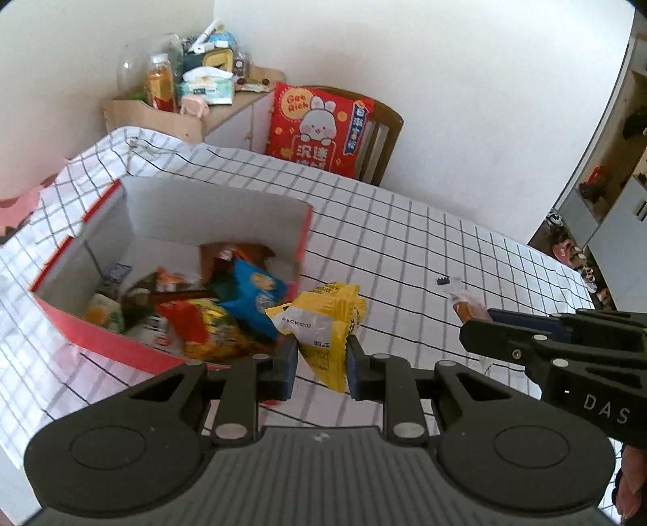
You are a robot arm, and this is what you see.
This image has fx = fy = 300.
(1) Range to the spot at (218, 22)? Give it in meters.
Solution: roughly 0.784 m
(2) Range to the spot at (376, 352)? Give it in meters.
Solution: roughly 0.353 m
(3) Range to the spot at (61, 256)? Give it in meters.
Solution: roughly 0.243 m
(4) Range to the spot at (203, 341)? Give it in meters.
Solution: roughly 0.271 m
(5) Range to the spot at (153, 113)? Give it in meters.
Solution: roughly 0.565 m
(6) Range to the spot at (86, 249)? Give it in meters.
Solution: roughly 0.290 m
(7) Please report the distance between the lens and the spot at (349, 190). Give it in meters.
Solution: roughly 0.570 m
